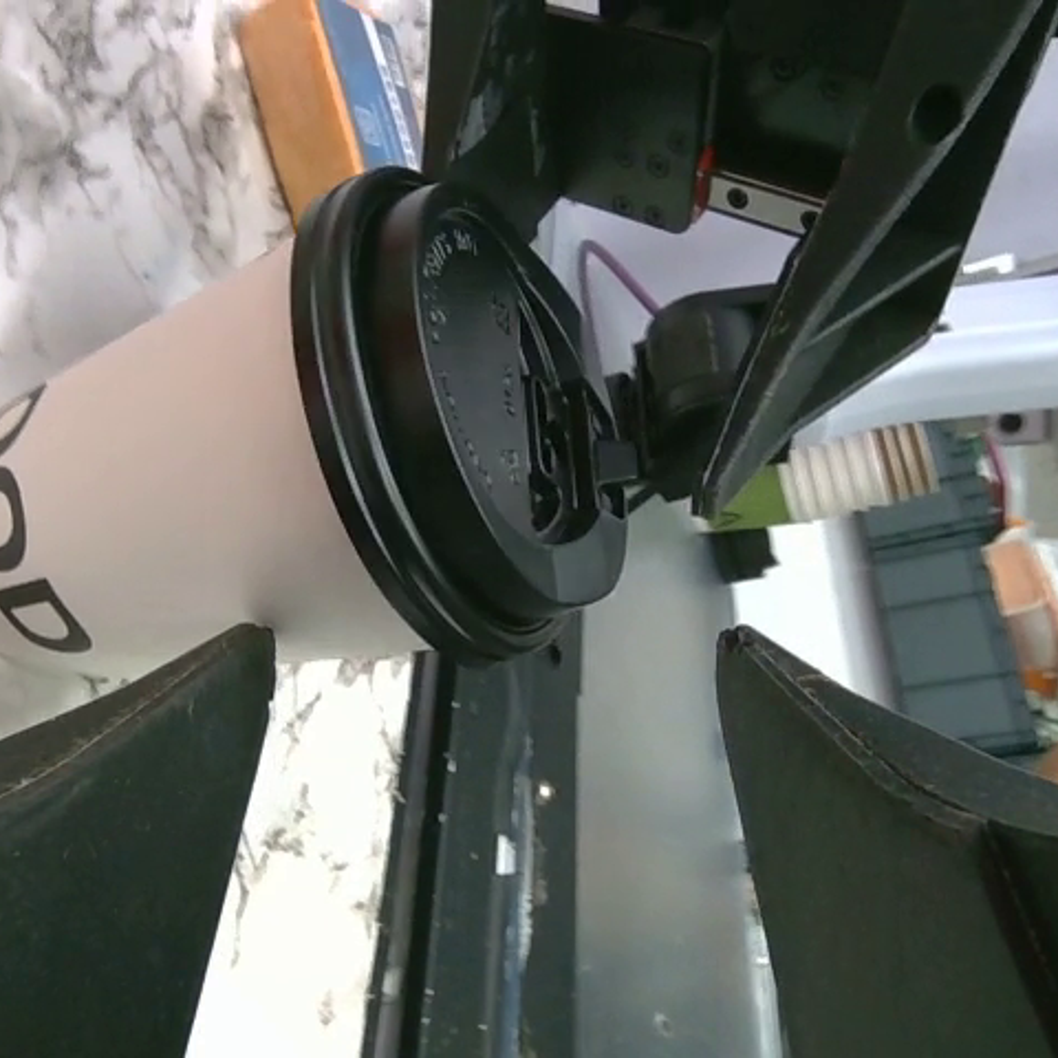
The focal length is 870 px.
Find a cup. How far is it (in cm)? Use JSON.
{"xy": [353, 450], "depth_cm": 12.0}
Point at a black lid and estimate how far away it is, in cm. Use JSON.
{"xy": [461, 419], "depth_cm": 12.8}
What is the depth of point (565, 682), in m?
0.463
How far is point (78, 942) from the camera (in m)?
0.086
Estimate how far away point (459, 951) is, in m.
0.319
